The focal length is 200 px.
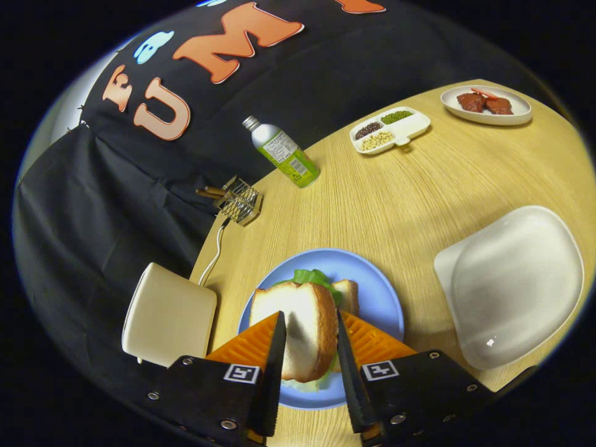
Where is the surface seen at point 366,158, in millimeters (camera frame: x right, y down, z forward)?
(122, -136, 337)

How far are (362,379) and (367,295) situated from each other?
0.394 ft

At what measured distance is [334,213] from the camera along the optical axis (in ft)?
1.01

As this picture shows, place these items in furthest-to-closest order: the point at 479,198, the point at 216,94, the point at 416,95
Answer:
the point at 216,94
the point at 416,95
the point at 479,198

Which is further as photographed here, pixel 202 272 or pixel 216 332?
pixel 202 272

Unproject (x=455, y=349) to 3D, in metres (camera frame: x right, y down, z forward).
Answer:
(0.121, 0.111, 0.090)

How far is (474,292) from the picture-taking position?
0.348 ft

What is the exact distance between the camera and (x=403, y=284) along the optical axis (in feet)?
0.55

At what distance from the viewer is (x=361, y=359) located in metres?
0.07

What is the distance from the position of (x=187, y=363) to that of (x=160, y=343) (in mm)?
276

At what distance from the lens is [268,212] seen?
470mm

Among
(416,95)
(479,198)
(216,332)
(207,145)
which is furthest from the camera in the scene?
(207,145)

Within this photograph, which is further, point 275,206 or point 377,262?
point 275,206

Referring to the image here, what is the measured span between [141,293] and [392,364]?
1.153 feet

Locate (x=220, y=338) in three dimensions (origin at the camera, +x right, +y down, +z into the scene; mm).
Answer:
(-139, 227, 284)

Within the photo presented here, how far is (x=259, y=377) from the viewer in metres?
0.06

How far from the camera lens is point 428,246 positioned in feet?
0.56

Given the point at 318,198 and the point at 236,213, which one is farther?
the point at 236,213

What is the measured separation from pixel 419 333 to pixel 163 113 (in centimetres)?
101.7

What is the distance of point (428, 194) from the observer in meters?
0.21

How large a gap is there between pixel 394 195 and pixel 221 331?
1.229ft

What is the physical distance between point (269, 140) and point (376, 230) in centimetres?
25.9

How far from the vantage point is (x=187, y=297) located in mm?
305
